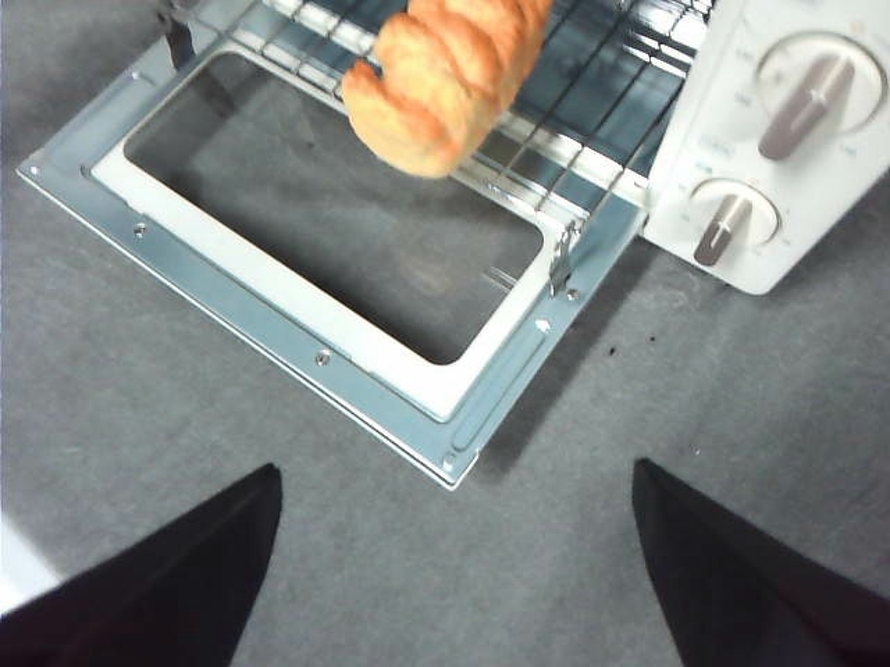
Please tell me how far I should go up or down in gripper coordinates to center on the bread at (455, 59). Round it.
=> Up by 8 cm.
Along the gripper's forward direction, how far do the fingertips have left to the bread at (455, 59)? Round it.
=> 16 cm.
